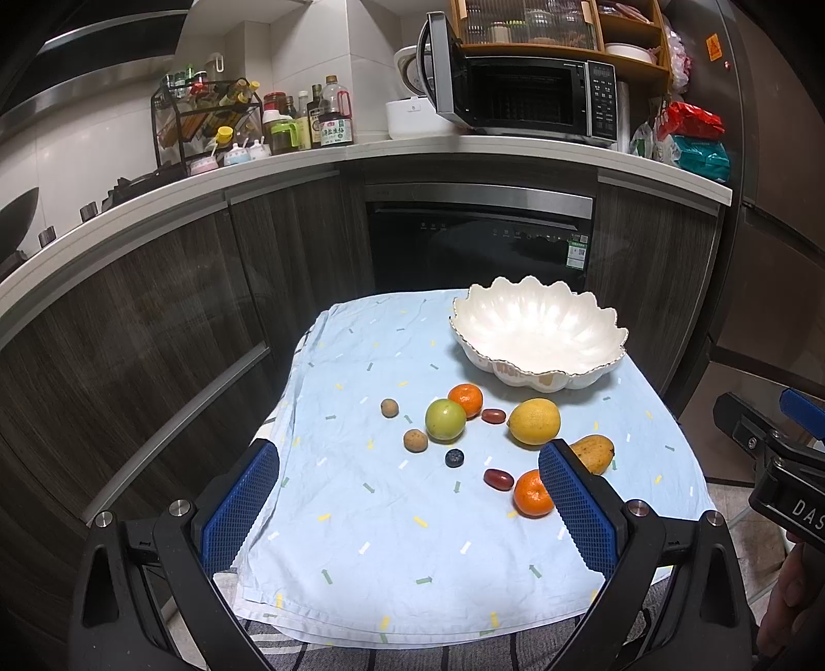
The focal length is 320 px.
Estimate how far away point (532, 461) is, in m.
0.330
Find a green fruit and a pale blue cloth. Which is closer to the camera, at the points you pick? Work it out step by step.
Green fruit: pixel (445, 418), depth ≈ 35.1 cm
Pale blue cloth: pixel (382, 546), depth ≈ 26.2 cm
Compare the depths: 26.2 < 35.1
Closer: pale blue cloth
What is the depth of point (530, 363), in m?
0.464
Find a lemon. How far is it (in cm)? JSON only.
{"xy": [534, 422], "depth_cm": 32.5}
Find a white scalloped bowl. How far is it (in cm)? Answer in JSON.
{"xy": [545, 338], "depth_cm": 51.1}
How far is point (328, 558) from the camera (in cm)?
24.9
